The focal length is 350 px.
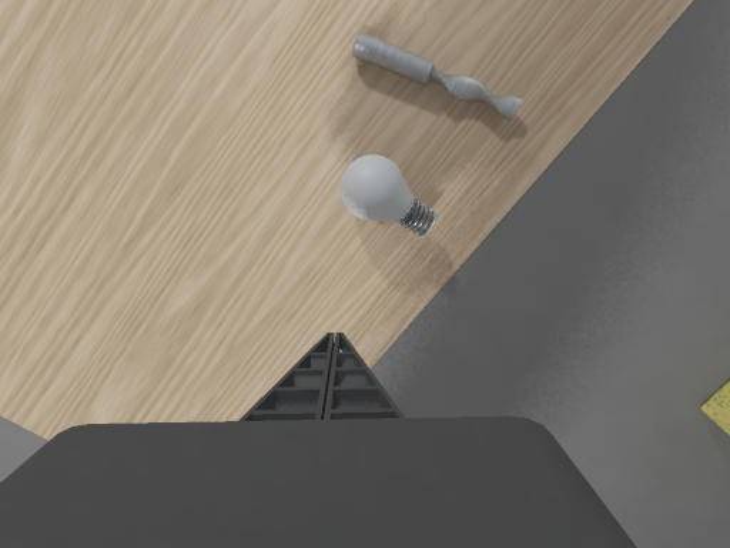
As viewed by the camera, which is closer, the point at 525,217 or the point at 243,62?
the point at 243,62

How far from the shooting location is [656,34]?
0.641ft

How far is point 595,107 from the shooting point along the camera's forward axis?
203mm

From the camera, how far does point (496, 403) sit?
25.0 cm

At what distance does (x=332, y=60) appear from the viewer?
18.7cm

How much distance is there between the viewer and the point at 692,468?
0.912 ft

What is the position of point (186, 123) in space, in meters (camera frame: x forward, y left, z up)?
(0.190, 0.096, 0.081)

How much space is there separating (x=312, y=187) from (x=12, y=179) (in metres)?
0.161

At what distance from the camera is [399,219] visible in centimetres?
18.7

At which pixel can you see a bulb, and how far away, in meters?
[384,194], 0.174 meters

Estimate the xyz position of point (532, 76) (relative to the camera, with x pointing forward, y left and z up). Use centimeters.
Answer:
(19.6, -9.3, 11.0)

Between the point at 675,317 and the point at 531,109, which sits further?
the point at 675,317

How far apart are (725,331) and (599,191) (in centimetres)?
14.5

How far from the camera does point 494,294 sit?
0.749 feet

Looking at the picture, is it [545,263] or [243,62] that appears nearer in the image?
[243,62]

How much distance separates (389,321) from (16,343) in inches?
8.94

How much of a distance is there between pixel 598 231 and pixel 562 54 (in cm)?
10.5

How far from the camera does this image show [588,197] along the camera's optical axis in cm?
21.7
